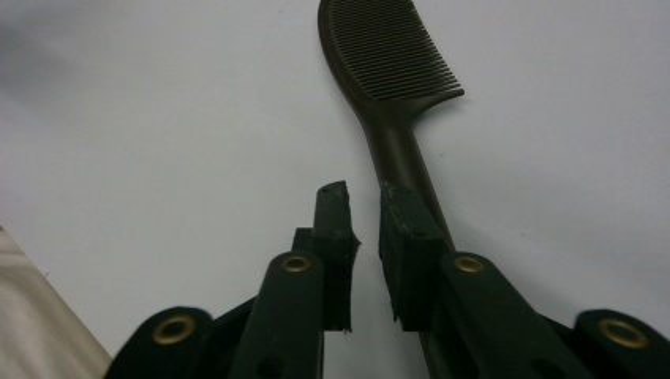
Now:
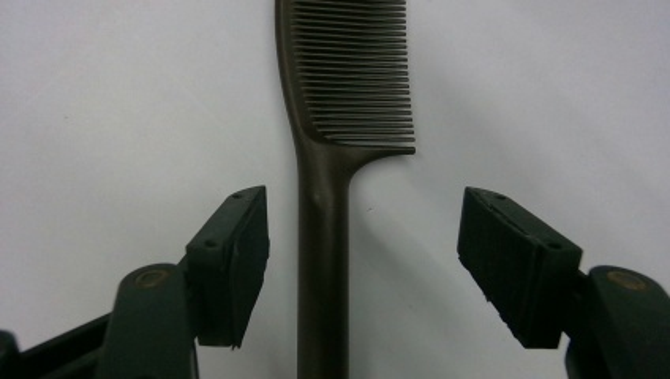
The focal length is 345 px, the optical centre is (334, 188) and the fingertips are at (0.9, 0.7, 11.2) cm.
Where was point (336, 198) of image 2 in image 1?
[402, 136]
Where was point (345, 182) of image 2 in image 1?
[406, 123]
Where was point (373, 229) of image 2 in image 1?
[451, 169]
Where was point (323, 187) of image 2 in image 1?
[387, 131]
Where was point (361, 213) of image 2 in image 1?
[434, 159]
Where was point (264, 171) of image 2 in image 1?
[338, 151]
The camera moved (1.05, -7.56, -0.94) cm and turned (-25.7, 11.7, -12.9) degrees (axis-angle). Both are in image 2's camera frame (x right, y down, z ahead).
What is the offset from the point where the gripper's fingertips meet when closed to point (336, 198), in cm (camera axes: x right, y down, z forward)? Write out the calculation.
In image 1: (402, 136)
Lens distortion: small
Corrected for the turn = (402, 136) rotated by (25.7, -11.7, 12.9) degrees = (367, -30)
Disparity in y = -30 − 198 = -228 px
Pixels from centre = -30 − 188 = -218 px
Depth = (focal length × move down − pixels from centre × move ahead) ÷ disparity = (345 × (-7.56) − (-218) × (-0.94)) ÷ (-228) = (-2608.2 − 204.92) ÷ (-228) = -2813.12 ÷ (-228) = 12.3 cm
Right of the camera = (x − centre x) × depth ÷ focal length = (336 − 334) × 12.3 ÷ 345 = 0.1 cm
Down from the camera = (y − centre y) × depth ÷ focal length = (198 − 188) × 12.3 ÷ 345 = 0.4 cm
Offset = (right, down, depth) − fingertips = (0.1, 0.4, 12.3) − (0.9, 0.7, 11.2) = (-0.8, -0.3, 1.1) cm
Between the fingers? maybe
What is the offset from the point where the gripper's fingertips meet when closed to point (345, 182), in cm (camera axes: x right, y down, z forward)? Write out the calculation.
In image 1: (406, 123)
Lens distortion: small
Corrected for the turn = (406, 123) rotated by (25.7, -11.7, 12.9) degrees = (376, -45)
Disparity in y = -45 − 182 = -227 px
Pixels from centre = -45 − 188 = -233 px
Depth = (focal length × move down − pixels from centre × move ahead) ÷ disparity = (345 × (-7.56) − (-233) × (-0.94)) ÷ (-227) = (-2608.2 − 219.02) ÷ (-227) = -2827.22 ÷ (-227) = 12.5 cm
Right of the camera = (x − centre x) × depth ÷ focal length = (345 − 334) × 12.5 ÷ 345 = 0.4 cm
Down from the camera = (y − centre y) × depth ÷ focal length = (182 − 188) × 12.5 ÷ 345 = -0.2 cm
Offset = (right, down, depth) − fingertips = (0.4, -0.2, 12.5) − (0.9, 0.7, 11.2) = (-0.5, -0.9, 1.3) cm
Between the fingers? maybe
